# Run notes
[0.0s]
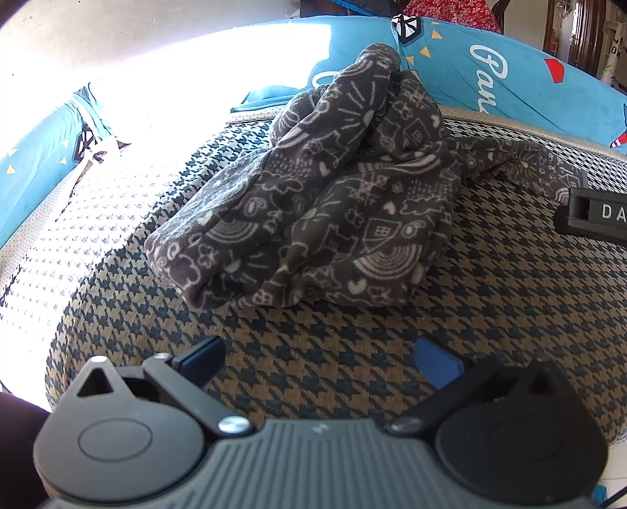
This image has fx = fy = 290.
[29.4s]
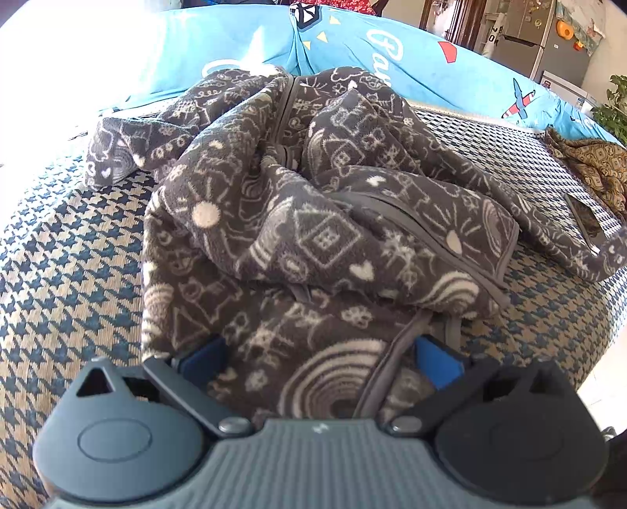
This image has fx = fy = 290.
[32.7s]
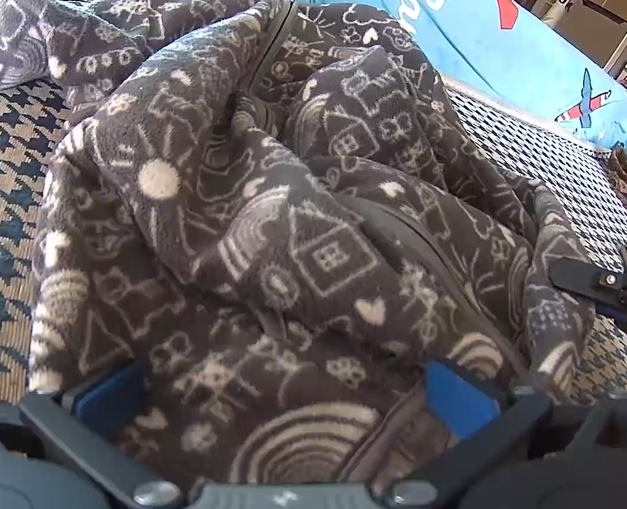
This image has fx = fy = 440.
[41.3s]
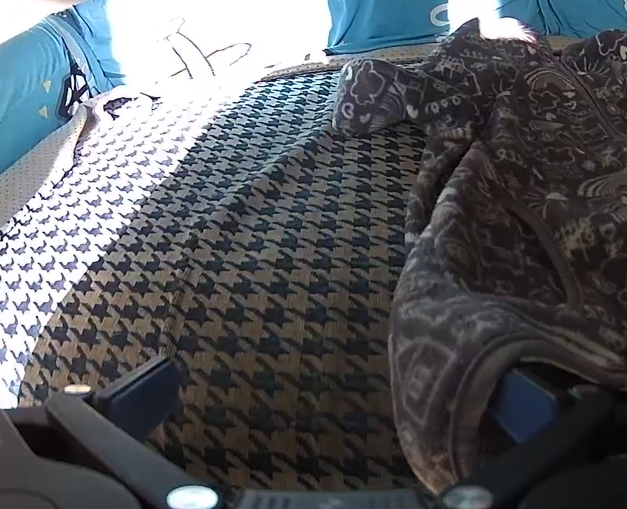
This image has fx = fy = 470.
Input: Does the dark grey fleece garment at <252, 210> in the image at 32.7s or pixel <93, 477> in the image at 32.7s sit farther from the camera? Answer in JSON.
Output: {"answer": "dark grey fleece garment at <252, 210> in the image at 32.7s"}
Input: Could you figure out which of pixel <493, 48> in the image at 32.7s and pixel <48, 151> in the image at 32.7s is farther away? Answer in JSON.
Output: {"answer": "pixel <493, 48> in the image at 32.7s"}
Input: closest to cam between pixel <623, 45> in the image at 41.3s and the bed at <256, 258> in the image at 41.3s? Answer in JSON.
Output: {"answer": "bed at <256, 258> in the image at 41.3s"}
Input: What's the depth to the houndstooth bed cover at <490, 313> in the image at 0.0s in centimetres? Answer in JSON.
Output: {"answer_cm": 22.2}
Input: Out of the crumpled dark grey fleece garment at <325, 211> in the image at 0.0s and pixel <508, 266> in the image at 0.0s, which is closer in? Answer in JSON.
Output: {"answer": "crumpled dark grey fleece garment at <325, 211> in the image at 0.0s"}
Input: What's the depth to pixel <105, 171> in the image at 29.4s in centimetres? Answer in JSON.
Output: {"answer_cm": 20.5}
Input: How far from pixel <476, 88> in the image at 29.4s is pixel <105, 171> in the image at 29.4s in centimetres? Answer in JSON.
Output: {"answer_cm": 76.7}
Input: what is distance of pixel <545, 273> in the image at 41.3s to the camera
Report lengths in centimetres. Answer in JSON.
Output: {"answer_cm": 23.2}
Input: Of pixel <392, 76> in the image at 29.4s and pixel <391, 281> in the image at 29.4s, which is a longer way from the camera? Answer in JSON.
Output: {"answer": "pixel <392, 76> in the image at 29.4s"}
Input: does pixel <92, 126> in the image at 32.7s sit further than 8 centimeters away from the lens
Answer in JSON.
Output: {"answer": true}
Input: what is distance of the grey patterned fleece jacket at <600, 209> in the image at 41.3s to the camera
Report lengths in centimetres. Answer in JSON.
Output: {"answer_cm": 24.5}
